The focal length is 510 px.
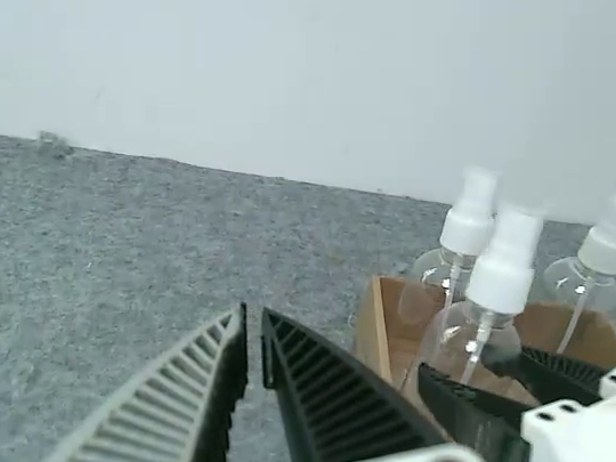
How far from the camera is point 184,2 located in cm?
45.1

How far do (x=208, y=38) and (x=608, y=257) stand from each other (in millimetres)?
366

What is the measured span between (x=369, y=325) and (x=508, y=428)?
0.156 meters

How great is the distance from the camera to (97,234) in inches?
16.49

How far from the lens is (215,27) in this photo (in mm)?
463

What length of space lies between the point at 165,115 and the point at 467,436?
1.368 ft

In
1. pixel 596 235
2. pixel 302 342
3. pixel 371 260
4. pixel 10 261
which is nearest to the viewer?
pixel 302 342

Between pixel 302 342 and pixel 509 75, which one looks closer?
pixel 302 342

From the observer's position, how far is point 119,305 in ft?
1.183

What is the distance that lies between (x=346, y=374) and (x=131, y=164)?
0.465m

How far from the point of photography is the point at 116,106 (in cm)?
50.5

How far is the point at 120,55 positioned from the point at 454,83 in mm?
313

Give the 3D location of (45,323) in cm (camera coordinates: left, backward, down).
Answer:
(17.2, -33.6, 6.0)

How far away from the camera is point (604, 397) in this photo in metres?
0.207

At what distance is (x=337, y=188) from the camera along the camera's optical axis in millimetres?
552

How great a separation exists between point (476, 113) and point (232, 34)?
245mm

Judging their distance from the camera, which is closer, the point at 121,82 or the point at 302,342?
the point at 302,342

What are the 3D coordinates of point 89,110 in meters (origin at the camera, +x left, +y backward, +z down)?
(0.214, -0.507, -0.119)

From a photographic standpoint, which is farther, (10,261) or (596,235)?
(10,261)

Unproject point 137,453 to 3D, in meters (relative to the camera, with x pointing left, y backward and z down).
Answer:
(0.026, -0.079, 0.034)

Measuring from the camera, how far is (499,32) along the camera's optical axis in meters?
0.462

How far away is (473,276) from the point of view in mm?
223

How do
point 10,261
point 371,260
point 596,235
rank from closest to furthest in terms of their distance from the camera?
point 596,235 → point 10,261 → point 371,260
